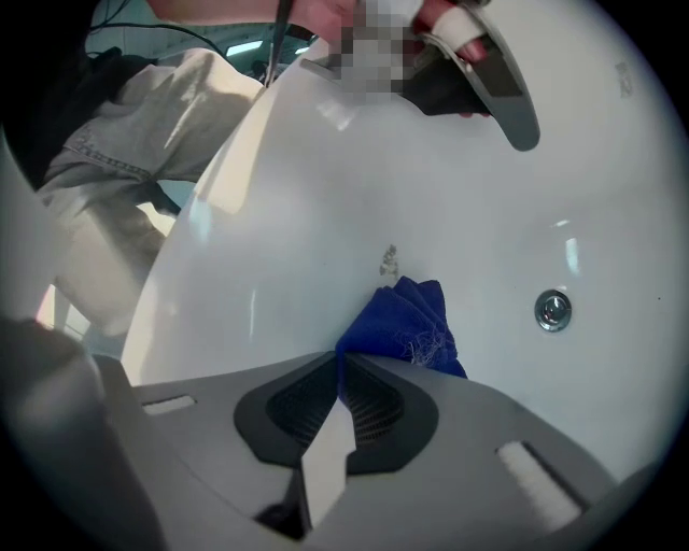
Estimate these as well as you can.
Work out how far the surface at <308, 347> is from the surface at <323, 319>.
About 28 millimetres
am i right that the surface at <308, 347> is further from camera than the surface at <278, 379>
Yes
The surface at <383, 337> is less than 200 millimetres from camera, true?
Yes
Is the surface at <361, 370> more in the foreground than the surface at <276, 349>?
Yes
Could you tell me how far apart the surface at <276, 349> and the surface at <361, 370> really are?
About 78 millimetres
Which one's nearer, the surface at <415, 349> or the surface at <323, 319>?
The surface at <415, 349>
